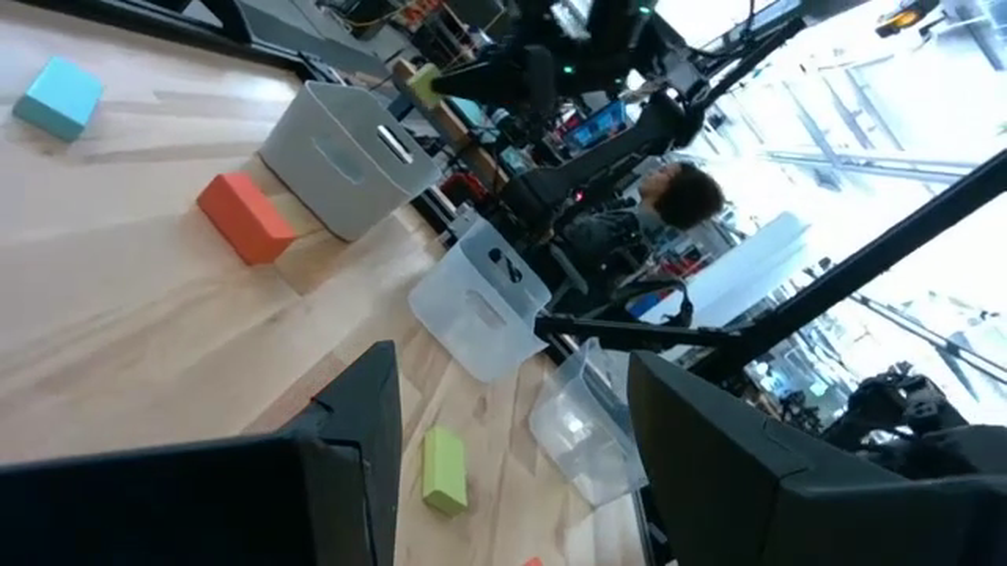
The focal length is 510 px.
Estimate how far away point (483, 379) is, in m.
0.532
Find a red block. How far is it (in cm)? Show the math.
Pixel: (232, 202)
Edge pixels: (214, 180), (277, 256)
Span in pixels = sqrt((277 - 214)^2 + (256 - 180)^2) = 99 px
Actual span ≈ 6.7 cm
Distance from the camera = focal length * actual span / span in pixels = 510 * 6.7 / 99 = 34.5 cm
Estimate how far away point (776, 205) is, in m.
3.937
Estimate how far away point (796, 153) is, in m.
3.858
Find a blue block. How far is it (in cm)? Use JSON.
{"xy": [57, 102], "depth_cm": 29.4}
